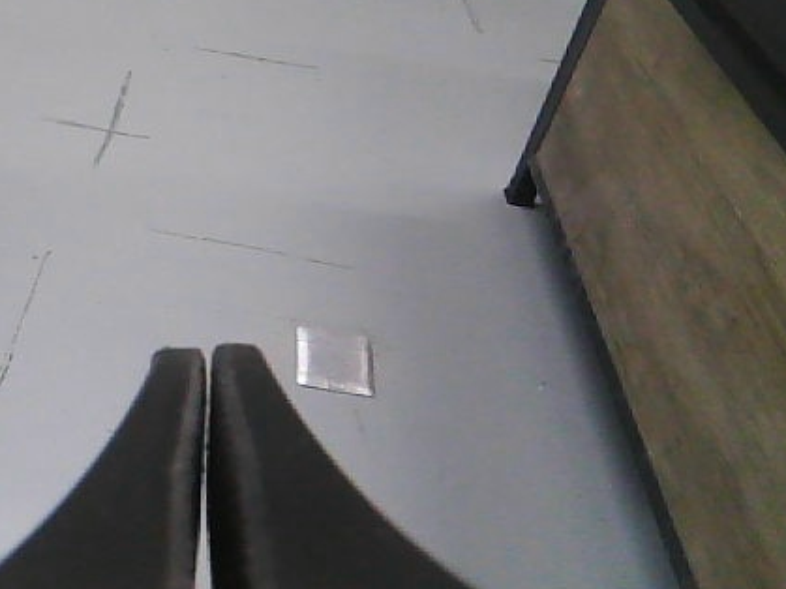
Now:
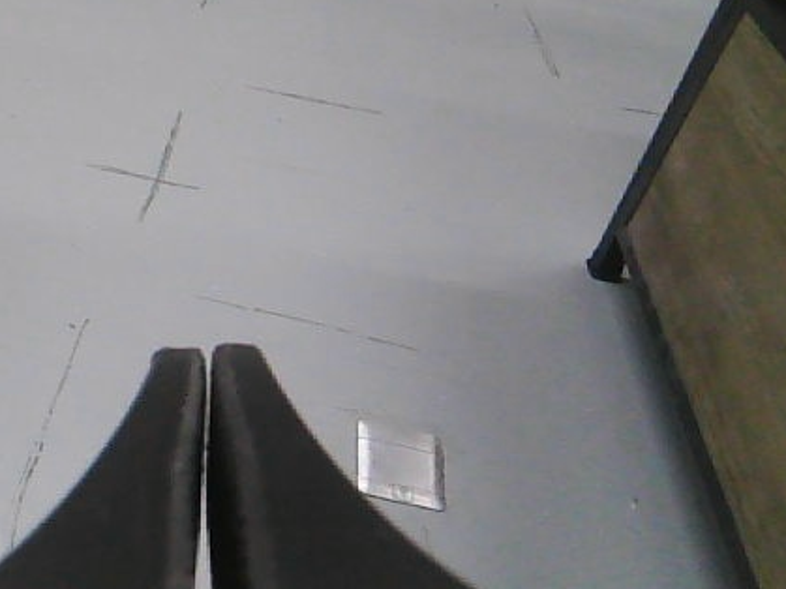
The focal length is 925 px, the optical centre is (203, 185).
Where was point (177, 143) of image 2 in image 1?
[127, 98]
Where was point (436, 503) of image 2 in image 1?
[367, 391]
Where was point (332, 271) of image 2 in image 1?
[274, 204]
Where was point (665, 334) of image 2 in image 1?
[568, 242]
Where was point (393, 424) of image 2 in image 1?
[328, 329]
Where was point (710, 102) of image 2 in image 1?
[601, 33]
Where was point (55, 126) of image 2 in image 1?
[12, 85]
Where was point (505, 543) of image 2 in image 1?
[428, 422]
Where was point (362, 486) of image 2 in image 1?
[302, 381]
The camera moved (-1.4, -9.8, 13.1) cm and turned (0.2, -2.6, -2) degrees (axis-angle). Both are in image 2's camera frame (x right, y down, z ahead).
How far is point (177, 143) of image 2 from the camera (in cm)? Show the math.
Match in image 1: (127, 98)
Lens distortion: small
With the camera's turn undone = (127, 98) rotated by (-0.2, 2.6, 2) degrees = (172, 100)
Parallax in y = 100 - 143 = -43 px
Pixels from centre = 100 - 185 = -85 px
Depth = (focal length * move down - pixels from centre * move ahead) / parallax = (925 * (-9.8) - (-85) * 13.1) / (-43) = (-9065 - (-1113.5)) / (-43) = -7951.5 / (-43) = 184.9 cm
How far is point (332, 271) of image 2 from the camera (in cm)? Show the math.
Match in image 1: (274, 204)
Lens distortion: small
With the camera's turn undone = (274, 204) rotated by (-0.2, 2.6, 2) degrees = (316, 211)
Parallax in y = 211 - 271 = -60 px
Pixels from centre = 211 - 185 = 26 px
Depth = (focal length * move down - pixels from centre * move ahead) / parallax = (925 * (-9.8) - 26 * 13.1) / (-60) = (-9065 - 340.6) / (-60) = -9405.6 / (-60) = 156.8 cm
